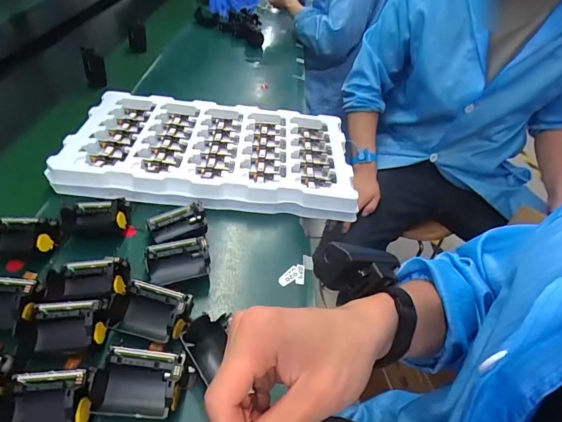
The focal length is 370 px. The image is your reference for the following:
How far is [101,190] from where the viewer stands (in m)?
0.50

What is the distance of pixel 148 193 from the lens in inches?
20.00

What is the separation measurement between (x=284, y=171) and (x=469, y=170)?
0.54 metres

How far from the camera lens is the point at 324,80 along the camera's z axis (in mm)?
1139

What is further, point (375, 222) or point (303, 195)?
point (375, 222)

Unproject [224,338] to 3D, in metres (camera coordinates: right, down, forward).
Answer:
(-0.056, 0.127, 0.364)

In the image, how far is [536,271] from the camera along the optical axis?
0.26 m

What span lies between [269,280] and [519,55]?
626 millimetres

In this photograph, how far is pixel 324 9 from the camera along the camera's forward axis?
3.126 feet

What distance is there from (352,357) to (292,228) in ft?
1.00

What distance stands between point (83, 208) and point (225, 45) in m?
0.73

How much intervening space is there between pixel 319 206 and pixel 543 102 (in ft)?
1.94

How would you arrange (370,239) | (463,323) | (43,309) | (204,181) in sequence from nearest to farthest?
(463,323), (43,309), (204,181), (370,239)

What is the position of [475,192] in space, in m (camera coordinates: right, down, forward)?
(0.456, -0.044, 0.862)

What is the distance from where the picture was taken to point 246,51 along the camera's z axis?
3.310 feet

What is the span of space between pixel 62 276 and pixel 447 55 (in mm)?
770

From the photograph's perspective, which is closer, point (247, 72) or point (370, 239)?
point (370, 239)

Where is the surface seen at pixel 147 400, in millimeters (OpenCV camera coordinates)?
(-116, 164, 318)

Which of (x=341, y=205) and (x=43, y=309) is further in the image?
(x=341, y=205)

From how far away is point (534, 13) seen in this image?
0.62m

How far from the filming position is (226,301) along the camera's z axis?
413 mm

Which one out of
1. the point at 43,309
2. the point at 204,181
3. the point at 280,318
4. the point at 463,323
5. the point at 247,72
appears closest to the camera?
the point at 280,318

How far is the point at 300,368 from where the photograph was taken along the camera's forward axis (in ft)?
0.67
